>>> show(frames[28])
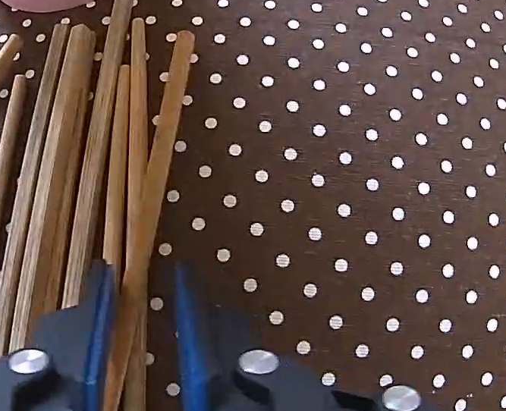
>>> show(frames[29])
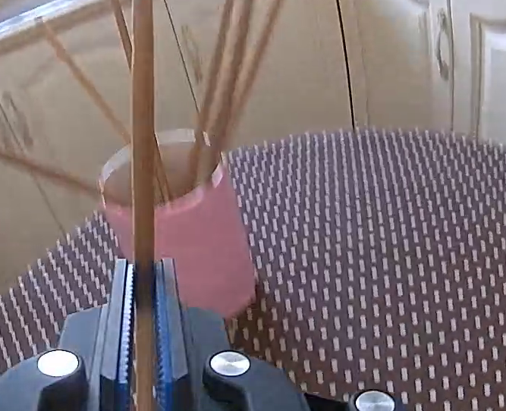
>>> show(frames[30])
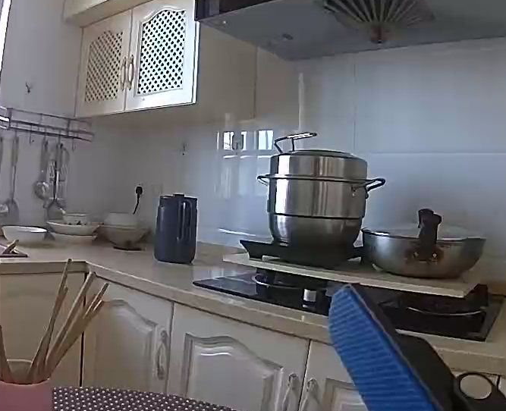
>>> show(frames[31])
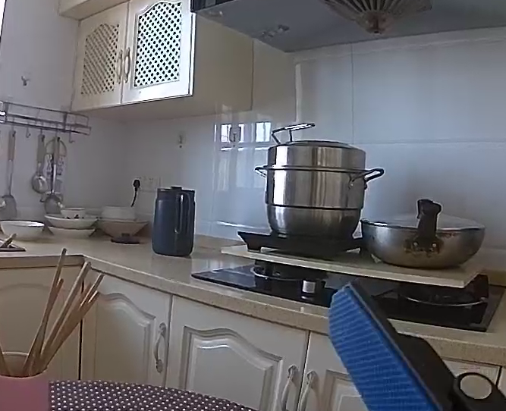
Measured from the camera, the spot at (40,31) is 69.0 in away.
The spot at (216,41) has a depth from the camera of 60.9 in.
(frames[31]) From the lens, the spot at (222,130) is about 72.0 in away.
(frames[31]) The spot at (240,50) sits 65.3 in from the camera.
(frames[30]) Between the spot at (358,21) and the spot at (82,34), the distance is 51.5 in.
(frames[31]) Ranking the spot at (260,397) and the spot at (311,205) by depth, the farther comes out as the spot at (311,205).
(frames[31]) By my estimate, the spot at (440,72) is 51.5 in from the camera.
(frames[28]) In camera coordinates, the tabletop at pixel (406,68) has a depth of 5.8 in.
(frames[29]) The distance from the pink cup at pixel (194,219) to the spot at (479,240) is 8.4 in.
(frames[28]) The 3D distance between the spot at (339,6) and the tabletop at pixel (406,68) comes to 1.3 in.
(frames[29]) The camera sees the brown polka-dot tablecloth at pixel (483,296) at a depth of 11.1 in.
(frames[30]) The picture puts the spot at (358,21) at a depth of 48.4 in.
